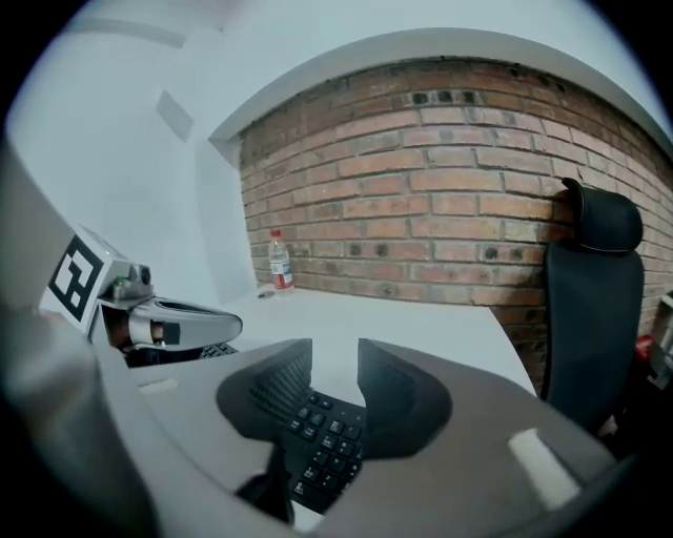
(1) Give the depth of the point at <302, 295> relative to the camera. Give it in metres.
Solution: 0.540 metres
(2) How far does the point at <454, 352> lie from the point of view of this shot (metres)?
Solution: 0.233 metres
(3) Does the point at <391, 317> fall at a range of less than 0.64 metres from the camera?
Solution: Yes
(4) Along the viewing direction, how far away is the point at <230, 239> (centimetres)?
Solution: 60.8 centimetres
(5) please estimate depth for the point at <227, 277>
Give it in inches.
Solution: 23.8 inches
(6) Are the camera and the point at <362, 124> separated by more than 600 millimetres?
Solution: No
